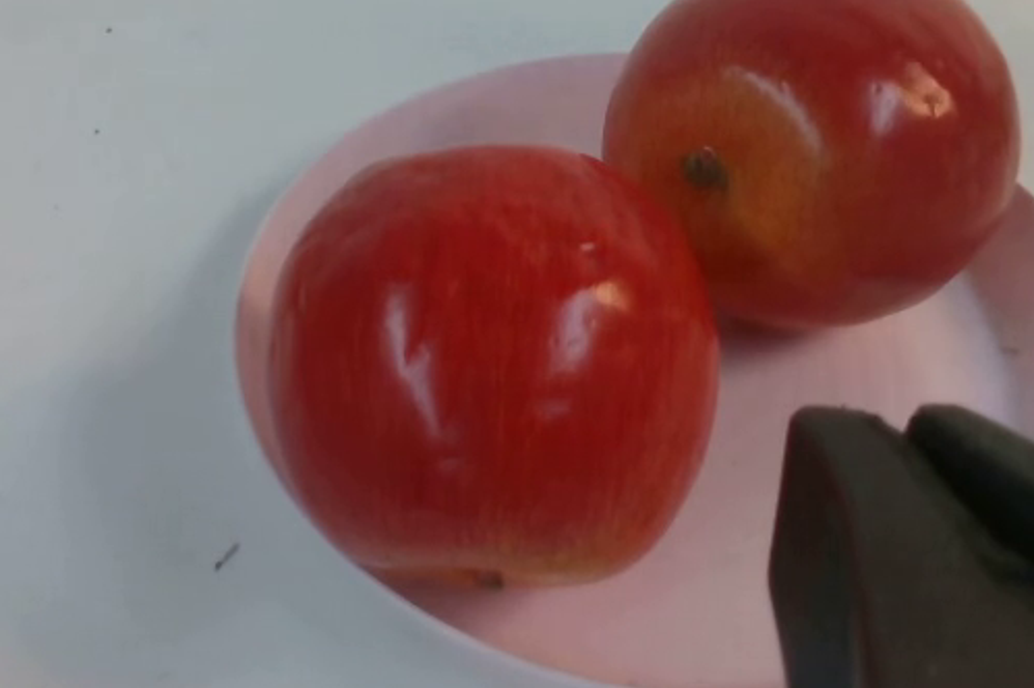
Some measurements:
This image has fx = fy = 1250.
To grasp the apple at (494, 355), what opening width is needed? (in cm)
The apple at (494, 355): about 7.6 cm.

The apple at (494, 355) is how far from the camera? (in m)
It's about 0.191 m away.

